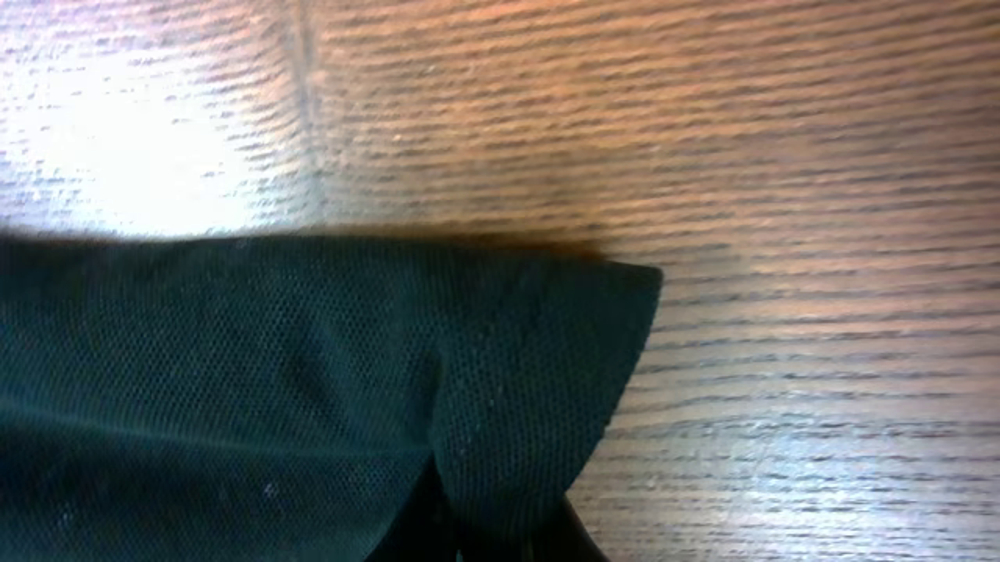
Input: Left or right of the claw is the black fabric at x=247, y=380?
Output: Left.
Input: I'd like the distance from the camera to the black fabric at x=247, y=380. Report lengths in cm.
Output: About 9.6 centimetres.
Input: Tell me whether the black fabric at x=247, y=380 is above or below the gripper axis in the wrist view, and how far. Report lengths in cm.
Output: Up by 1.4 centimetres.
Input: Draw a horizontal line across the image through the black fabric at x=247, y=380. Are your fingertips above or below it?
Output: Below.
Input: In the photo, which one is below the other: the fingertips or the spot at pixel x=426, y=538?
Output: The spot at pixel x=426, y=538.
